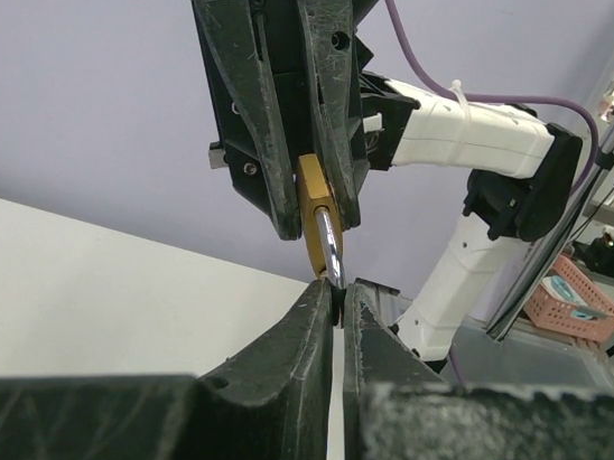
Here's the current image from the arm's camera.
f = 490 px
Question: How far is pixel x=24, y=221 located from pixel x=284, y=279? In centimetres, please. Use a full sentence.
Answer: The distance from pixel x=24, y=221 to pixel x=284, y=279 is 43.4 cm.

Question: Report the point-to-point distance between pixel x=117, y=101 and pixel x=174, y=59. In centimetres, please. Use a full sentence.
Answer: A straight line from pixel x=117, y=101 to pixel x=174, y=59 would be 12.2 cm long.

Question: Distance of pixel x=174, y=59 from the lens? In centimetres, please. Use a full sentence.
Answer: Pixel x=174, y=59 lies at roughly 77.7 cm from the camera.

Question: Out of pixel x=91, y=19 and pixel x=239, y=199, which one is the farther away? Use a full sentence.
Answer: Between pixel x=91, y=19 and pixel x=239, y=199, the greater distance from the camera belongs to pixel x=239, y=199.

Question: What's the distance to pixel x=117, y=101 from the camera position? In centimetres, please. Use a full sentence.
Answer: Relative to the camera, pixel x=117, y=101 sits at a depth of 81.8 cm.

